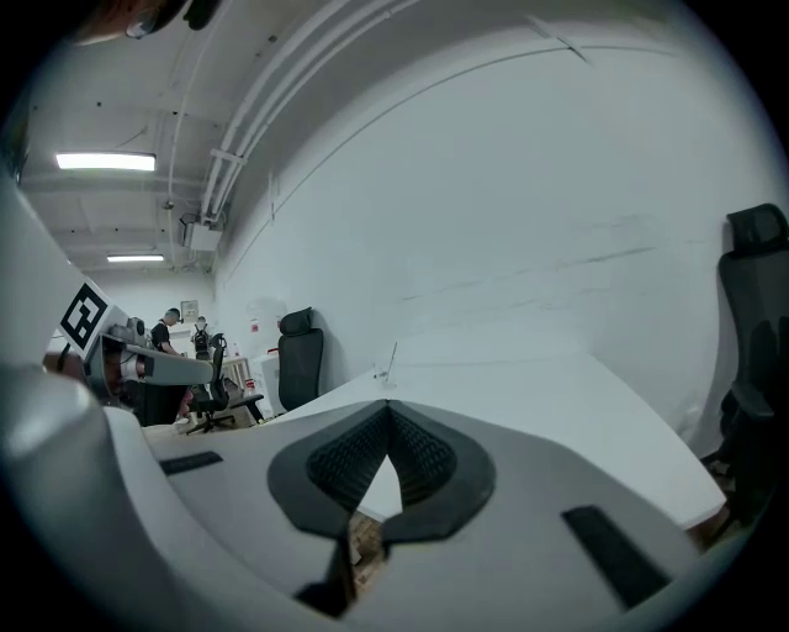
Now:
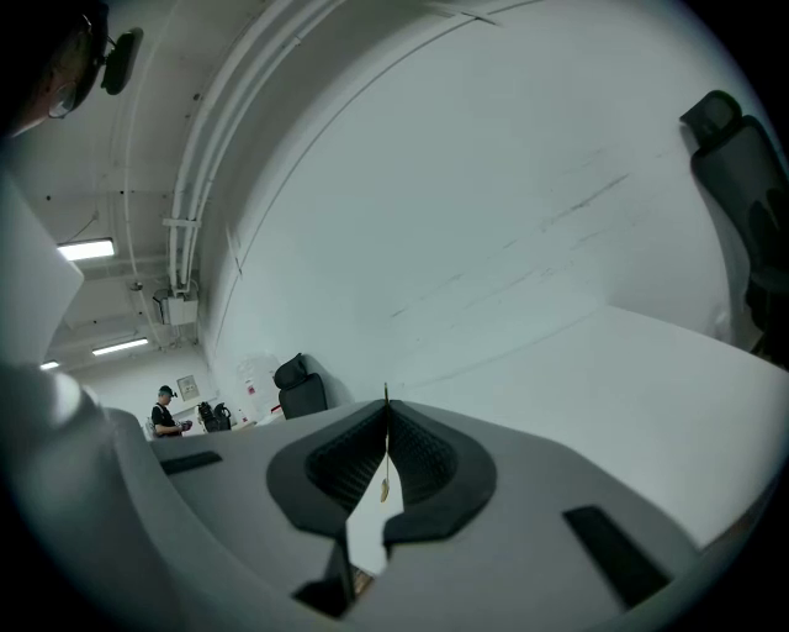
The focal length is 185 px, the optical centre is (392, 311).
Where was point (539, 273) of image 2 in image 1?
[539, 304]
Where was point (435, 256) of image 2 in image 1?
[456, 260]
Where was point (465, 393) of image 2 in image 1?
[443, 384]
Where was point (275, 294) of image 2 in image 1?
[302, 248]
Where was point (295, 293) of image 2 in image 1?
[321, 252]
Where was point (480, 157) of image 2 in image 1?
[524, 185]
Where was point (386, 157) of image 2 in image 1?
[441, 156]
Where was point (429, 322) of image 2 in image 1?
[432, 315]
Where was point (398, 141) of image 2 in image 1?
[456, 145]
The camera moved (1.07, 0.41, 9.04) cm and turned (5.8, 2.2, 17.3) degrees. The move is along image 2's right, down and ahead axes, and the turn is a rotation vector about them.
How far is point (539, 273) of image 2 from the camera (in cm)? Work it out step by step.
Match in image 1: (539, 304)
Lens distortion: too large to triangulate
Estimated depth ≈ 48.6 cm
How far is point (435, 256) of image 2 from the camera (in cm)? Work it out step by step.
Match in image 1: (456, 260)
Lens distortion: small
Without the rotation = (456, 260) rotated by (-5.8, -2.2, -17.3) degrees = (432, 265)
Disparity in y = 265 − 256 = 9 px, too small to triangulate
Estimated depth ≈ 63.7 cm
